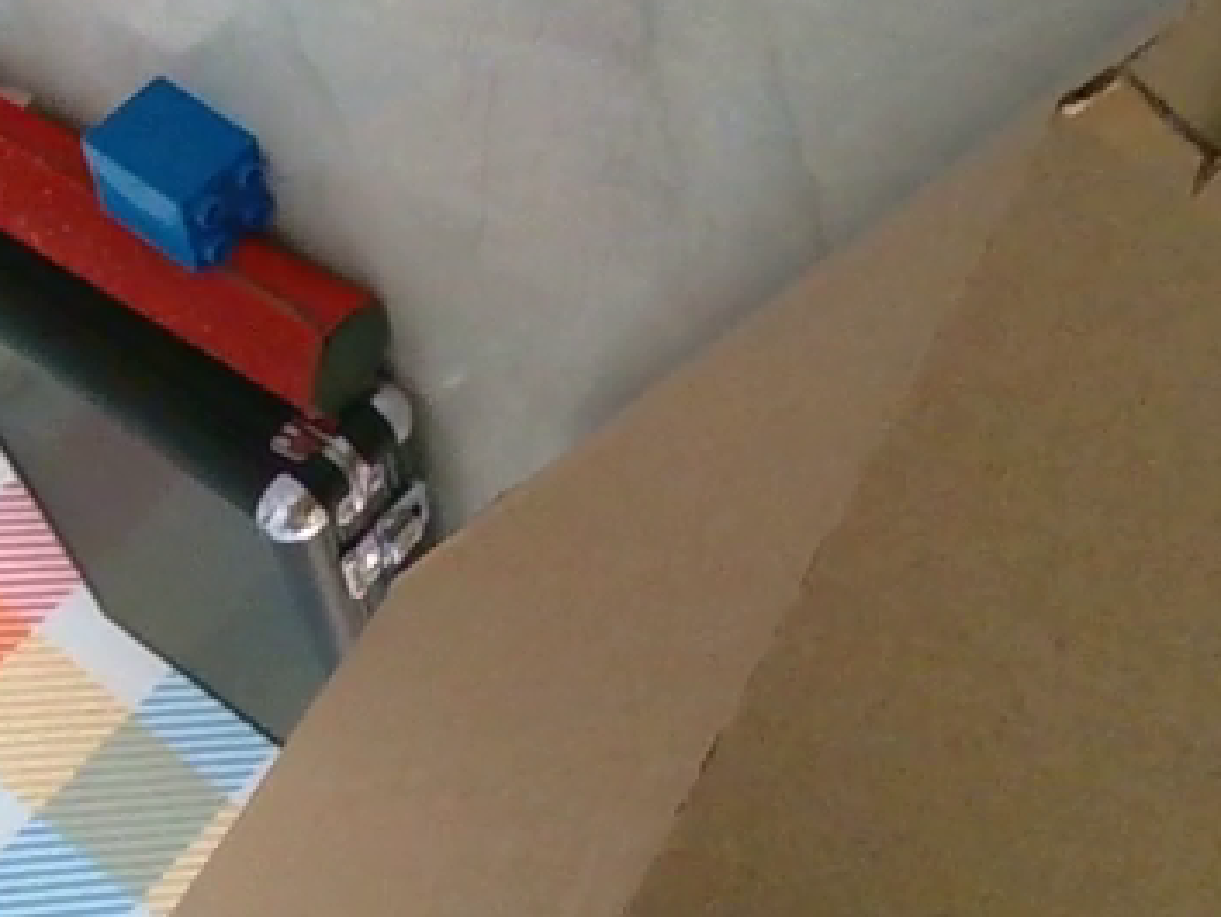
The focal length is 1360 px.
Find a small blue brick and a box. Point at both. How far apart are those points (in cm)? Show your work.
Small blue brick: at (181, 171), depth ~ 37.8 cm
Box: at (1001, 628), depth ~ 11.7 cm
Gap in the image plane ~ 17.4 cm
Depth gap = 37.8 - 11.7 = 26.1 cm
Distance = sqrt(gap in the image plane**2 + depth gap**2) = sqrt(17.4**2 + 26.1**2) = 31.4 cm
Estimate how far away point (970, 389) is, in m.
0.124
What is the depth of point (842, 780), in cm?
10.7
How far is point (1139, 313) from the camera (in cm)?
13.0
